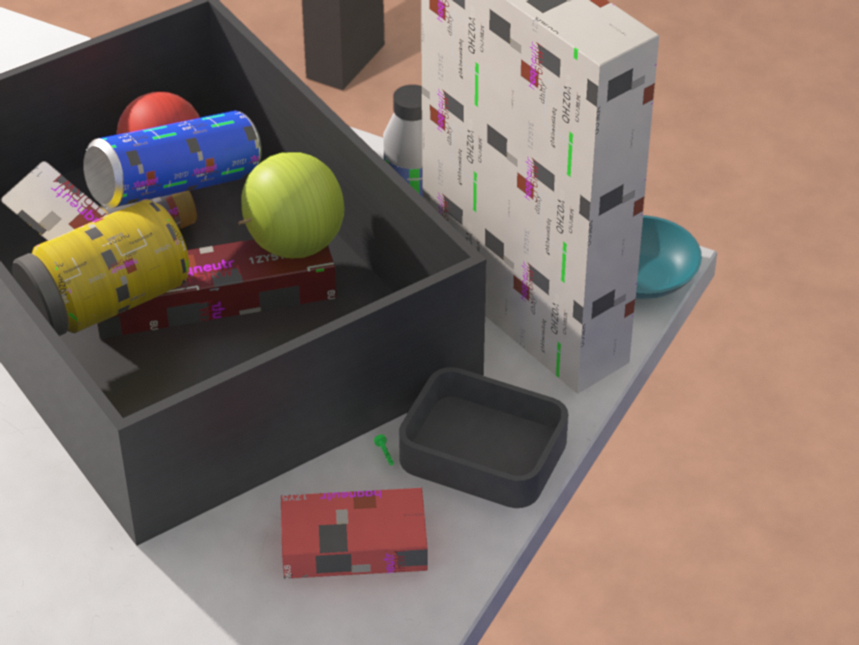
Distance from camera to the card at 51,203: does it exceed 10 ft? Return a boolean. false
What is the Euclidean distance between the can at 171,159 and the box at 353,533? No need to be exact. That's roughly 1 ft.
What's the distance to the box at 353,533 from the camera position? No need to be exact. I'd say 5 ft.
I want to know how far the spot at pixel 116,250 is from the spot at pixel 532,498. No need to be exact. It comes to 1 ft.
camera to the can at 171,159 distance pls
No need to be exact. Maybe 5 ft.
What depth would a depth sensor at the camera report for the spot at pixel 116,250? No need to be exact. The camera is 5 ft from the spot at pixel 116,250.
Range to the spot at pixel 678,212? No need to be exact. Looks like 10 ft.
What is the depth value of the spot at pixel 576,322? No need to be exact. It's roughly 5 ft from the lens.
